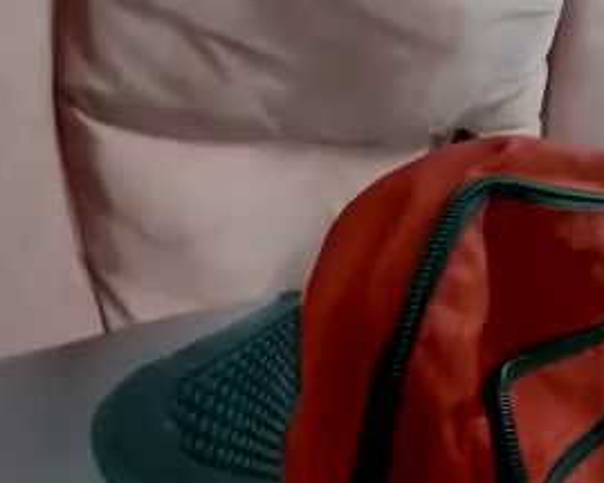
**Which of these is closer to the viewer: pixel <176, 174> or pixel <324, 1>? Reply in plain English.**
The nearer to the camera, of pixel <176, 174> and pixel <324, 1>, is pixel <324, 1>.

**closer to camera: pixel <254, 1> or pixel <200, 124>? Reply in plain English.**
Between pixel <254, 1> and pixel <200, 124>, the one more in the foreground is pixel <254, 1>.

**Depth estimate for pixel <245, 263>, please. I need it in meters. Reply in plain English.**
Seen from the camera, pixel <245, 263> lies at a depth of 0.184 metres.

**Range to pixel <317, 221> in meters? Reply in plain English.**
As far as I can tell, pixel <317, 221> is 0.203 metres from the camera.

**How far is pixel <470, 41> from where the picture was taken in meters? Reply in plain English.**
Along the camera's viewing axis, pixel <470, 41> is 0.159 metres out.

